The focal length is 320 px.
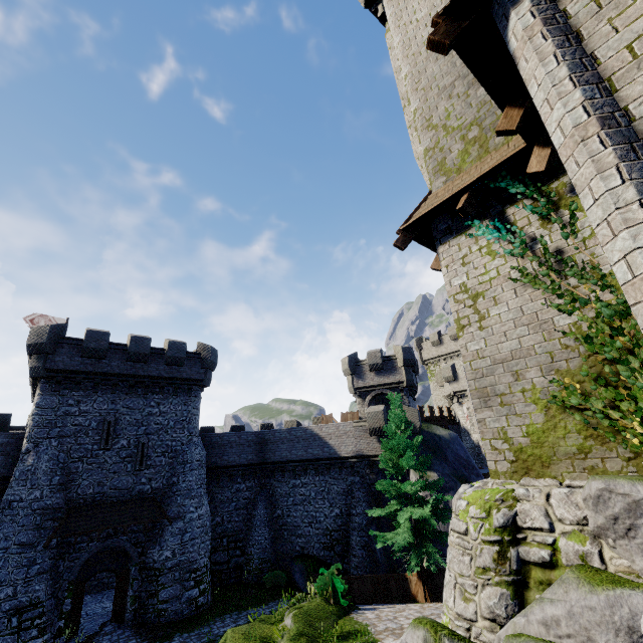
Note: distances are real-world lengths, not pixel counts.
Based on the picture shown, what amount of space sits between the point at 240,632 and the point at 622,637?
12.5 m

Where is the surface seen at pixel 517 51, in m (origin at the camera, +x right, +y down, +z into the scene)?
(2.20, -3.03, 3.61)

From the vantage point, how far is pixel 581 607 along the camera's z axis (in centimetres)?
362

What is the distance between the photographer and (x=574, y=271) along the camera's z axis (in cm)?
536

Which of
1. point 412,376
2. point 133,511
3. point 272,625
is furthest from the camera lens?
point 412,376

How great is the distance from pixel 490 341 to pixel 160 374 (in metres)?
23.2

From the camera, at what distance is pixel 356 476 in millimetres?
24703

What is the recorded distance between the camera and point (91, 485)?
19.5 metres

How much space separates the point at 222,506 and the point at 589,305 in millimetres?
27871

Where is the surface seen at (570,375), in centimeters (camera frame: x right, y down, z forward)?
(404, 87, 522)

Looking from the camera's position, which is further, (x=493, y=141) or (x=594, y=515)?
(x=493, y=141)

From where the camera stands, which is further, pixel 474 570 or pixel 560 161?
pixel 560 161

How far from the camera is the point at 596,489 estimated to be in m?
4.27

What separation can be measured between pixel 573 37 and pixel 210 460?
94.8 ft

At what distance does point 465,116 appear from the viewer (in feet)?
25.3

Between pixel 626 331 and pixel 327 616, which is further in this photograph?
pixel 327 616

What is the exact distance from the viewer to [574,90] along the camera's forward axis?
2.99 meters

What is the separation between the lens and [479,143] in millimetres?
7281

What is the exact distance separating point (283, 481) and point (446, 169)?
26024mm

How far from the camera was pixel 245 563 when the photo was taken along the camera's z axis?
78.9 feet

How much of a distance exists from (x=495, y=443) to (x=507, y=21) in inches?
244

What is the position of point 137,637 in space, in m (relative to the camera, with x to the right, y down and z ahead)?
(-9.79, 16.78, 17.08)

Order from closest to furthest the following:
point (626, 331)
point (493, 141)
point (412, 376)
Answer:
1. point (626, 331)
2. point (493, 141)
3. point (412, 376)
